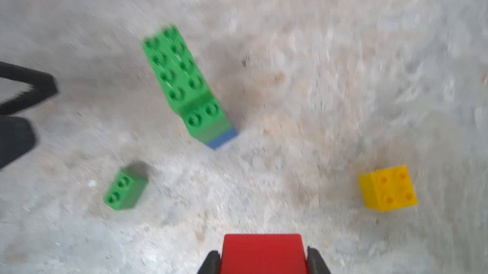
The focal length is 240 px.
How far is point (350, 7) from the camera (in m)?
0.30
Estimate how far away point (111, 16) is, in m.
0.33
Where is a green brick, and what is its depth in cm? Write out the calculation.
Location: (124, 191)
Opposite edges: (112, 184), (138, 198)
Size in pixels = √((138 - 112)² + (198 - 184)²) = 30 px
Real size ≈ 3.0 cm
Distance from the camera = focal length · real size / size in pixels = 240 · 3.0 / 30 = 24.0 cm
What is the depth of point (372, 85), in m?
0.28
